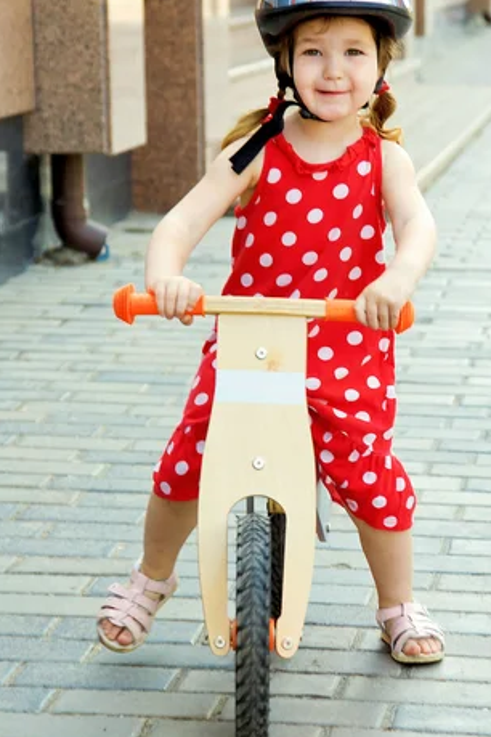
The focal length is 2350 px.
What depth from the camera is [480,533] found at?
6.36 m

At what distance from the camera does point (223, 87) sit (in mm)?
13287

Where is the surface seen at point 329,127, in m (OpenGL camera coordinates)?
(0.18, 0.51, -4.94)

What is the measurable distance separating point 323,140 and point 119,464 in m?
2.45

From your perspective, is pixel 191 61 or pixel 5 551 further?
pixel 191 61

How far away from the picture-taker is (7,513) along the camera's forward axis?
21.8ft

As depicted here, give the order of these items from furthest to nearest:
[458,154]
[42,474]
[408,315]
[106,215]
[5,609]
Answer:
1. [458,154]
2. [106,215]
3. [42,474]
4. [5,609]
5. [408,315]

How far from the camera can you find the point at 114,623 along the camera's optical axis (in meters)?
5.23

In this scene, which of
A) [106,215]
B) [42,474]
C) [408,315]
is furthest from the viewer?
[106,215]

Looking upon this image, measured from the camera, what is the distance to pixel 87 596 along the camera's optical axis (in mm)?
5772

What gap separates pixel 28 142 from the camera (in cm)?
1103

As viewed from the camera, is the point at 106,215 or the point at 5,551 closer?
the point at 5,551

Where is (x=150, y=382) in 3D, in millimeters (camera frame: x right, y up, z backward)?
(-346, -52, -8533)

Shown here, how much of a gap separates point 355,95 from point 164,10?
8005mm

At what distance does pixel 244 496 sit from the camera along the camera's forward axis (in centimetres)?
461

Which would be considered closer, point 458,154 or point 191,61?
point 191,61

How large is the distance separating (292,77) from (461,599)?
1.48 m

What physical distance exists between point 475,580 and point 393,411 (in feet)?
3.06

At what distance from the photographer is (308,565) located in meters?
4.64

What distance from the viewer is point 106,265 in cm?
1144

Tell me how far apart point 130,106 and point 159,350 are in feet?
8.00

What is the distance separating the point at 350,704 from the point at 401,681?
194mm

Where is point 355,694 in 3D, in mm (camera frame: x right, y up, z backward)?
(234, -692, -4995)
